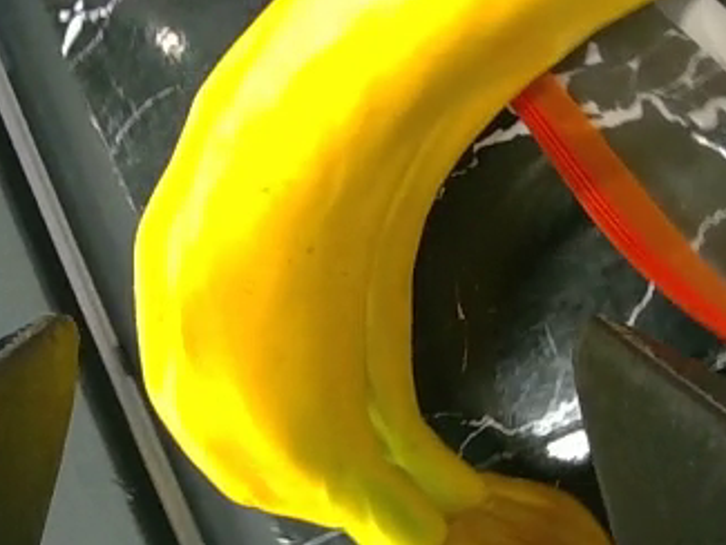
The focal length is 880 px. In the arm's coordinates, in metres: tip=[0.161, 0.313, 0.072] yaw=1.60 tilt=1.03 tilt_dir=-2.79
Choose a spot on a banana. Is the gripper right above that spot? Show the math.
Banana: at (325, 240)
Where the gripper would land: (336, 336)
Error right in the image ≈ 0.001 m
Error up in the image ≈ 0.016 m
Image right, in the arm's axes = (cos(yaw), sin(yaw)) = (cos(1.60), sin(1.60)) = (-0.029, 1.000)
Image up, in the arm's axes = (-sin(yaw), cos(yaw)) = (-1.000, -0.029)
Move = error right · image right + error up · image up = 0.001 · (-0.029, 1.000) + 0.016 · (-1.000, -0.029) = (-0.016, 0.001) m
Target = tip + move = (0.161, 0.313) + (-0.016, 0.001) = (0.145, 0.314) m
Distance to move = √((-0.016)² + 0.001²) = 0.016 m
Lined up (within 0.02 m)? 0.016 < 0.02, so yes
